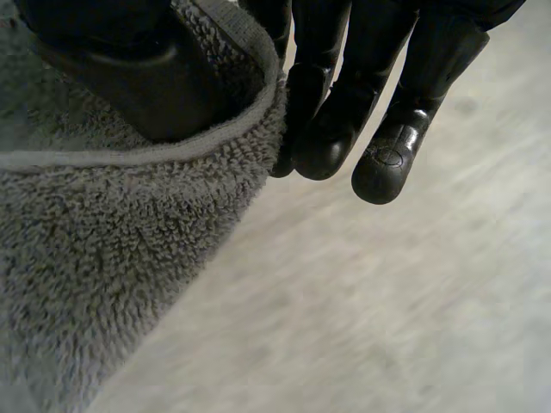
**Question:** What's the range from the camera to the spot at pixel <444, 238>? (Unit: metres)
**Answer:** 0.618 m.

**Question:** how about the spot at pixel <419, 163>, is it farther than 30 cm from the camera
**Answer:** Yep.

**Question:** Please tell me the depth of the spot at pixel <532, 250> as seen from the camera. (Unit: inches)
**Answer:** 24.3 in.

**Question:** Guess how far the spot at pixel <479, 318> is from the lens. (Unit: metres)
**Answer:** 0.559 m.

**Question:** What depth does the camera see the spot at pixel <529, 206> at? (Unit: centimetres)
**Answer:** 65.9 cm.

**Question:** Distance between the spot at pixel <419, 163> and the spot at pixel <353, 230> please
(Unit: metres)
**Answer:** 0.213 m.

